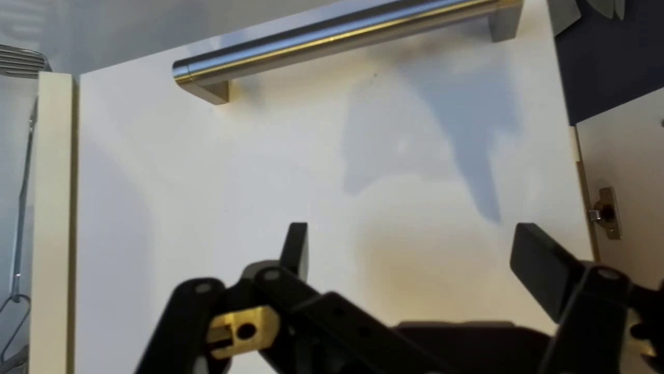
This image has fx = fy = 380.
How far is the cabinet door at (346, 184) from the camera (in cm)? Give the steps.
Real size ≈ 29.6 cm
Opposite edges: (78, 210), (574, 163)
Size in pixels = sqrt((574 - 78)^2 + (210 - 163)^2) = 498 px
Depth = focal length * real size / size in pixels = 380 * 29.6 / 498 = 22.6 cm
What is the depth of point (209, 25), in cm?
70.5
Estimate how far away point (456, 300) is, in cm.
18.7
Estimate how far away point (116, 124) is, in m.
0.257
